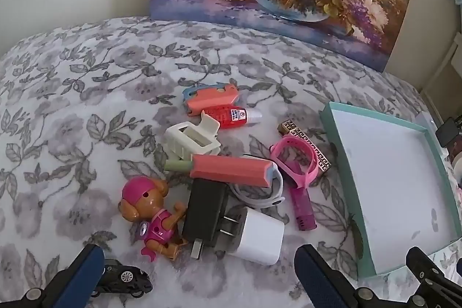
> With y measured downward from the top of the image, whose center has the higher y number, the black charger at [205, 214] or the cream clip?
The black charger
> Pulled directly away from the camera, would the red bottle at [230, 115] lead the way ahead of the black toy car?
Yes
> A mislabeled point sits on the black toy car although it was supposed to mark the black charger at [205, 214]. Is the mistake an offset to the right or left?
Left
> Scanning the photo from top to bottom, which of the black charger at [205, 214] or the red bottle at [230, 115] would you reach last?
The black charger
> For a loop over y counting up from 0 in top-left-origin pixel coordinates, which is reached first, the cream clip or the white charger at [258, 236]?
The cream clip
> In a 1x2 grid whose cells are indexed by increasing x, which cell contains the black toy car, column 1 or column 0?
Column 0
